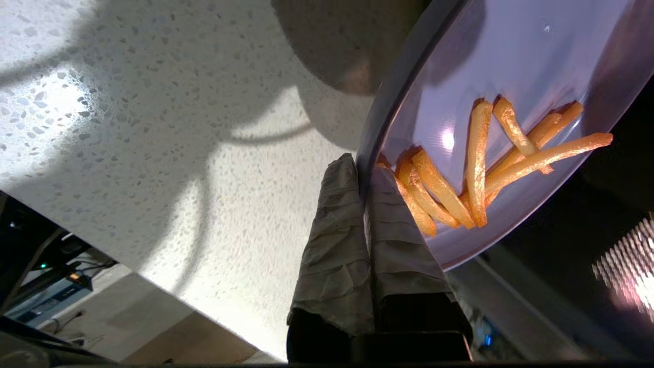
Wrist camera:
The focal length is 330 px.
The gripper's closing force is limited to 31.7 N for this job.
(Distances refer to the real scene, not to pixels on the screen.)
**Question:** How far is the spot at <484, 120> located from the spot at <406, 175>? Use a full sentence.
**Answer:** The actual distance between the spot at <484, 120> and the spot at <406, 175> is close to 46 millimetres.

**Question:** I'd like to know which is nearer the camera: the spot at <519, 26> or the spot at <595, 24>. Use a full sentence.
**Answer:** Weighing the spot at <519, 26> against the spot at <595, 24> for camera distance, the nearer is the spot at <519, 26>.

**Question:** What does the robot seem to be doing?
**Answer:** Gripping or handling a dish of fries

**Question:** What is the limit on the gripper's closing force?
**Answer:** The closing force is limited to 31.7 N.

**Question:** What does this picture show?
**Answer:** A gripper with two wrapped, greyish fingers is at the rim of a purple dish holding several fries, beside a pale speckled tabletop.

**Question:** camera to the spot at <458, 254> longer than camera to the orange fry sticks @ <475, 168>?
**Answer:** yes

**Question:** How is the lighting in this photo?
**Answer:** The lighting is uneven, with bright glare and strong shadows on the pale surface and dark areas near the edges.

